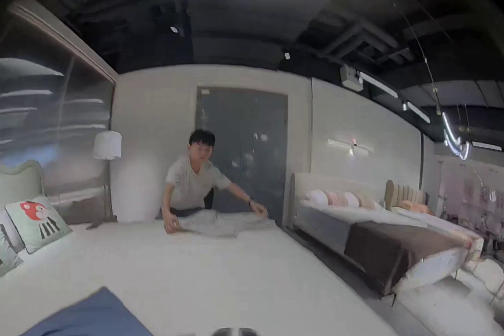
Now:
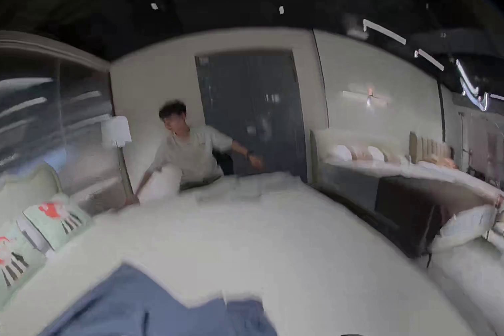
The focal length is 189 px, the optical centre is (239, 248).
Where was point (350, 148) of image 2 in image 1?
[327, 193]
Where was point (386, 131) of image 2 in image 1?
[365, 178]
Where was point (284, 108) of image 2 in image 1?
[270, 148]
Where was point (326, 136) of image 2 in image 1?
[306, 179]
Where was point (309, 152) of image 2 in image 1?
[287, 193]
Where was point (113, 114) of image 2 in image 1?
[109, 126]
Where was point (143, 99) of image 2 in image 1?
[140, 116]
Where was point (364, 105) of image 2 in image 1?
[346, 153]
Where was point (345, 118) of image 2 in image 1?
[327, 163]
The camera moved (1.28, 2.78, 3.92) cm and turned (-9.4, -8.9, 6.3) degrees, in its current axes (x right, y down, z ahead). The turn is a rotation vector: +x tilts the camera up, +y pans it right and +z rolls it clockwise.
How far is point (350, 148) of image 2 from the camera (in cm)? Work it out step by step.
Match in image 1: (327, 193)
Lens distortion: too large to triangulate
Estimated depth ~ 207.2 cm
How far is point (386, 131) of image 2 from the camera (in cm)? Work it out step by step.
Match in image 1: (365, 178)
Lens distortion: too large to triangulate
Estimated depth ~ 227.7 cm
